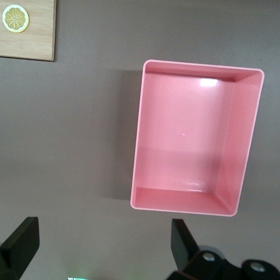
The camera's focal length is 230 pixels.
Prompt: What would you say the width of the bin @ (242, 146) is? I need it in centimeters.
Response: 25.6 centimeters

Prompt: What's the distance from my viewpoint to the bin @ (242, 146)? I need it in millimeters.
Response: 499 millimeters

